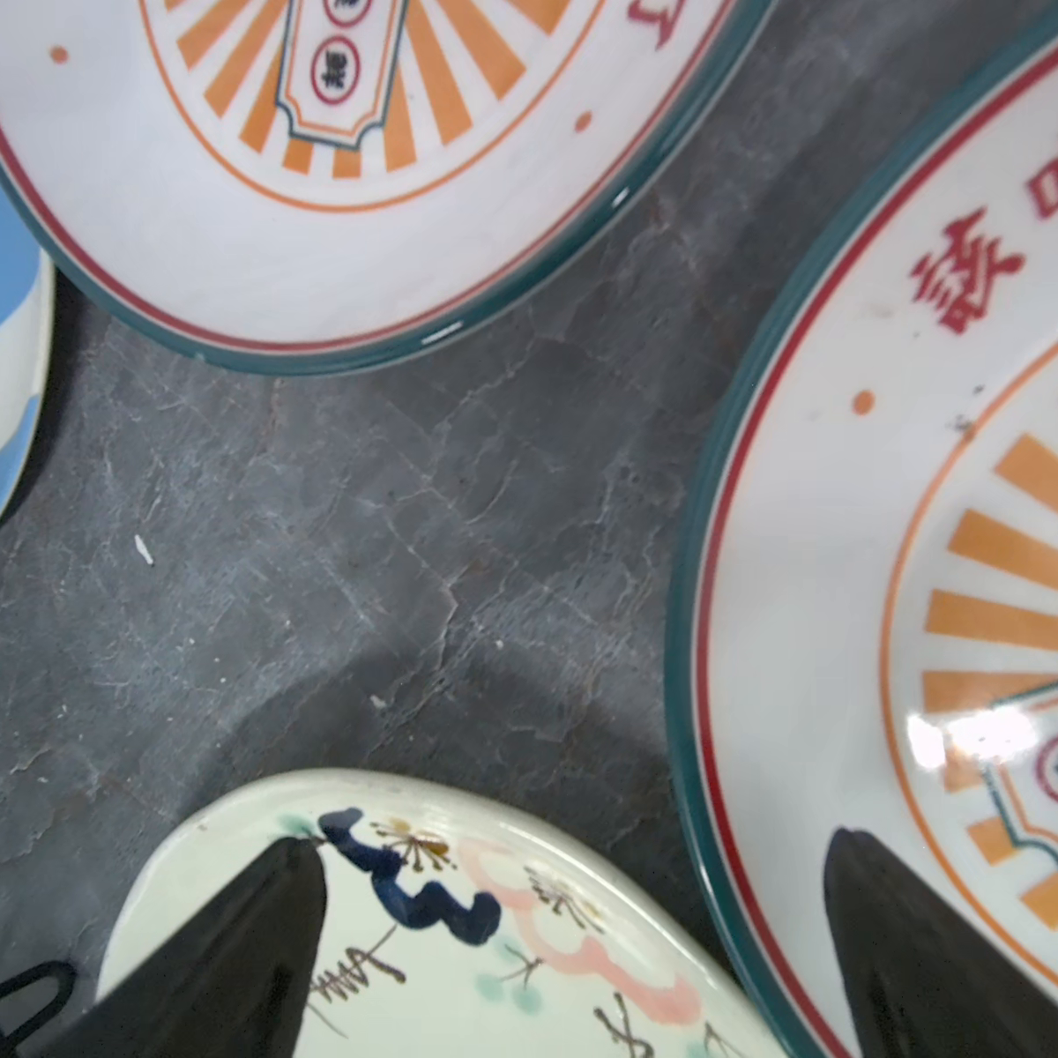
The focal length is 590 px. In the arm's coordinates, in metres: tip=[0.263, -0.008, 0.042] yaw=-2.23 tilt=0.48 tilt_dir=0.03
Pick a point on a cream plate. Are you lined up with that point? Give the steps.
Cream plate: pixel (547, 960)
Going straight down, the gripper lands at: (631, 754)
Offset right in the picture ≈ -0.016 m
Offset up in the picture ≈ -0.046 m
Picture right, in the arm's axes = (cos(yaw), sin(yaw)) = (cos(-2.23), sin(-2.23)) = (-0.612, -0.790)
Picture up, in the arm's axes = (-sin(yaw), cos(yaw)) = (0.790, -0.612)
Move = offset right * picture right + offset up * picture up = -0.016 * (-0.612, -0.790) + (-0.046) * (0.790, -0.612) = (-0.027, 0.041) m
New position = tip + move = (0.263, -0.008) + (-0.027, 0.041) = (0.236, 0.033) m
Distance to move = sqrt((-0.027)^2 + 0.041^2) = 0.049 m
Lined up (within 0.02 m)? 0.049 >= 0.02, so no
